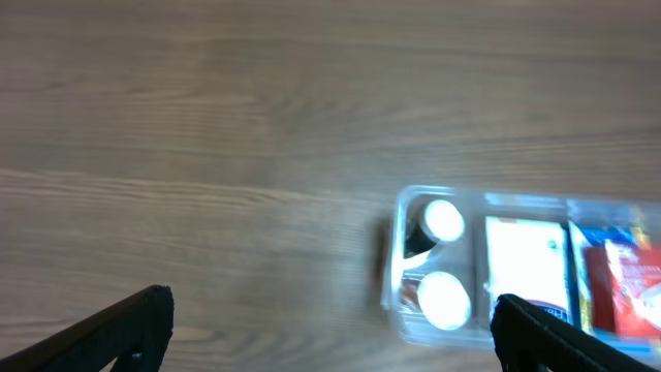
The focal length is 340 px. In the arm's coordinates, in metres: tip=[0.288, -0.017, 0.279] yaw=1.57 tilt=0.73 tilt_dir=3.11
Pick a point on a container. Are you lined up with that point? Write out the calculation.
Container: pixel (452, 326)
Where the gripper would land if it went straight down: (323, 287)
Gap right in the picture ~ 0.091 m
Gap up in the picture ~ -0.023 m
Picture right, in the arm's axes = (cos(yaw), sin(yaw)) = (cos(1.57), sin(1.57)) = (0.001, 1.000)
Picture up, in the arm's axes = (-sin(yaw), cos(yaw)) = (-1.000, 0.001)
Move = gap right * picture right + gap up * picture up = 0.091 * (0.001, 1.000) + (-0.023) * (-1.000, 0.001) = (0.023, 0.091) m
Goal = tip + move = (0.288, -0.017) + (0.023, 0.091) = (0.311, 0.074) m
Length of the move = sqrt(0.023**2 + 0.091**2) = 0.094 m
Lined up (within 0.02 m)? 0.094 >= 0.02, so no
